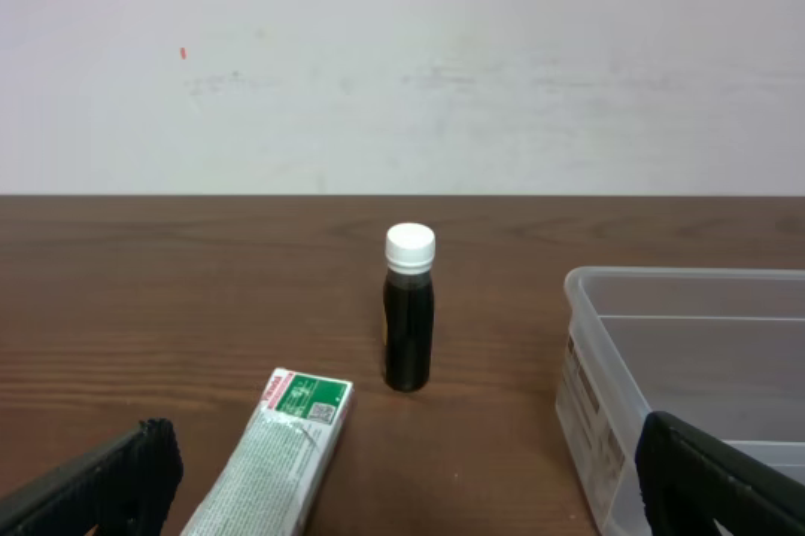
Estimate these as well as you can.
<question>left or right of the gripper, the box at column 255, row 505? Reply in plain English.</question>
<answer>Relative to the gripper, the box at column 255, row 505 is on the left.</answer>
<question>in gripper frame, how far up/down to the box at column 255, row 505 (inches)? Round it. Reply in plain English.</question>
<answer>In gripper coordinates, the vertical correction needed to align with the box at column 255, row 505 is 5 in down.</answer>
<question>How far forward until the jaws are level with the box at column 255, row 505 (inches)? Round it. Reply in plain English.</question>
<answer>The along-axis distance from the fingertips to the box at column 255, row 505 works out to 3 in.</answer>
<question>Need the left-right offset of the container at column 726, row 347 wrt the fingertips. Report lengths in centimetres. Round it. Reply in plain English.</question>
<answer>The lateral move that lines the hand up with the container at column 726, row 347 is 21 cm to the right.</answer>
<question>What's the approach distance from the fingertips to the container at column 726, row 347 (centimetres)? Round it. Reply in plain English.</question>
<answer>Depth-wise, along the approach, the container at column 726, row 347 lies in front of the fingers by 18 cm.</answer>
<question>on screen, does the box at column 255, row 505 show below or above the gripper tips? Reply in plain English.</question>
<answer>The box at column 255, row 505 appears below the gripper tips in the 2D image.</answer>
